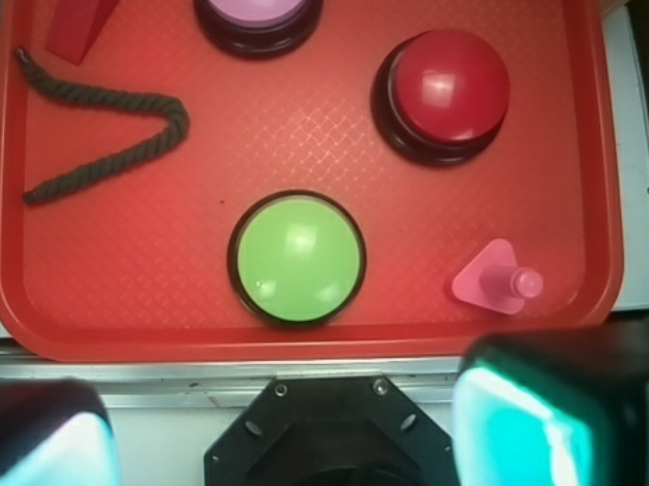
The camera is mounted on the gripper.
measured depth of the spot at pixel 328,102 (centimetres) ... 30.1
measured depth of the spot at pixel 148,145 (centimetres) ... 28.5
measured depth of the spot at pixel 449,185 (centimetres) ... 30.4
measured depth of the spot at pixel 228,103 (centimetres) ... 29.5
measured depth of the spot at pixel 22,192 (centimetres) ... 27.8
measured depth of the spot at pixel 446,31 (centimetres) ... 27.3
